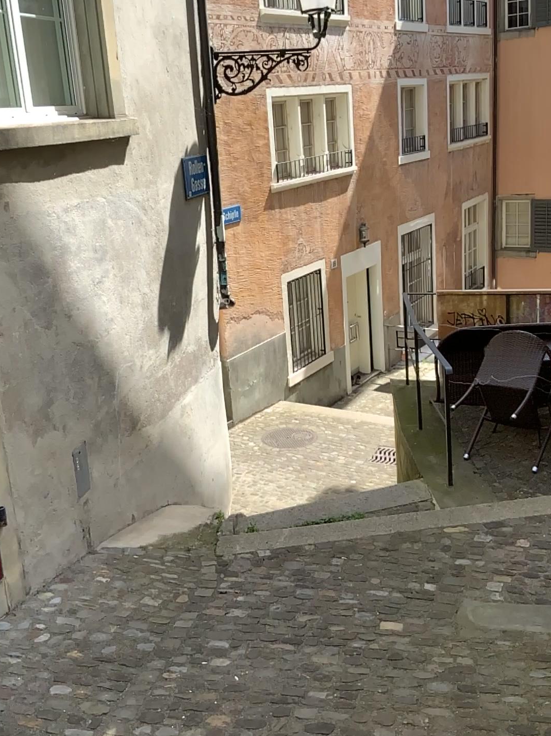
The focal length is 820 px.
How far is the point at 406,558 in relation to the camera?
459 cm

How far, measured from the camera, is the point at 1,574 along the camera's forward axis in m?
3.89

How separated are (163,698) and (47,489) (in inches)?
61.4

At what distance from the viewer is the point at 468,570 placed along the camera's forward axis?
172 inches

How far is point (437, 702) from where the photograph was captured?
10.1 ft

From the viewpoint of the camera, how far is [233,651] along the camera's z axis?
3553 millimetres

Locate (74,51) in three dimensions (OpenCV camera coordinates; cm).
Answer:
(-115, -181, 459)

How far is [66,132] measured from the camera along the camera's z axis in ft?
14.0

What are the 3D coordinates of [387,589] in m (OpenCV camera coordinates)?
(0.55, 1.09, 4.16)

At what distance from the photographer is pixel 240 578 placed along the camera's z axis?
4406mm

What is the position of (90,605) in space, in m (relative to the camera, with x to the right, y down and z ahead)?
(-0.90, 1.15, 4.03)

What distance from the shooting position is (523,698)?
10.1 ft

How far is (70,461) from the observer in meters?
4.65
